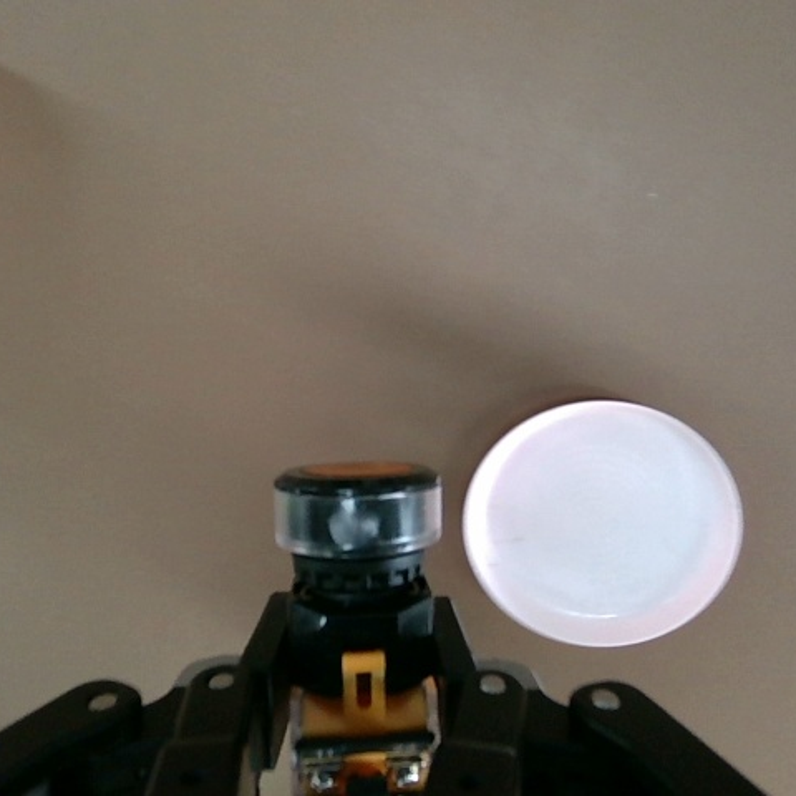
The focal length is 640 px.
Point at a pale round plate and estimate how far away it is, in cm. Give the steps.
Location: (602, 518)
Edges: (463, 523), (742, 523)
Apparent size = 742 - 463 = 279 px
Actual size: about 19.0 cm
Depth = focal length * actual size / apparent size = 640 * 19.0 / 279 = 43.6 cm
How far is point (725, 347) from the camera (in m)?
0.422
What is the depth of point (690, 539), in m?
0.449
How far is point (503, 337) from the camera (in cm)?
44.4
